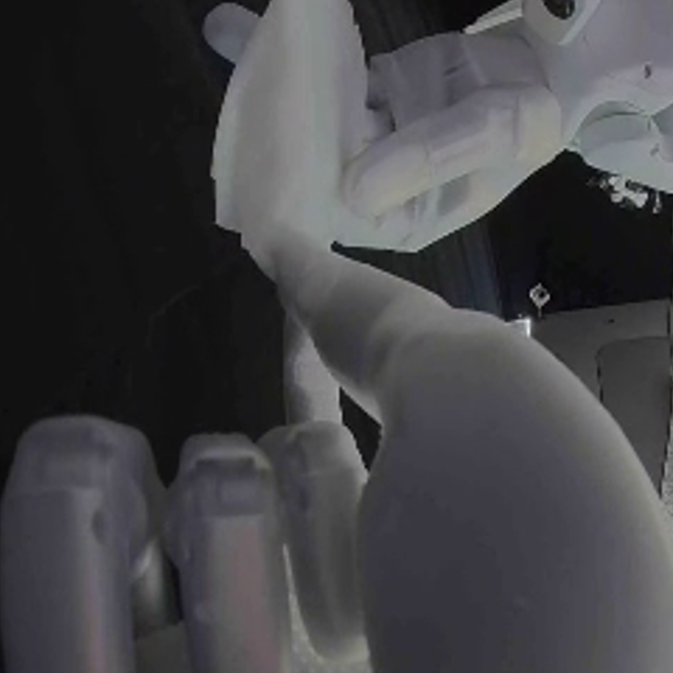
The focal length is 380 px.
Operator: How far back from the lens is the spot at pixel (147,270), in mm? Roughly is fine.
Robot: 606
Operator: Depth of the spot at pixel (105,379) from the viewer, in mm? Roughly is fine.
Robot: 520
Operator: Which object has the greater depth, the spot at pixel (96,136) or the spot at pixel (155,164)?
Robot: spot at pixel (155,164)
Operator: Does the spot at pixel (60,228) lie beyond 1000 millimeters of the camera?
Robot: no
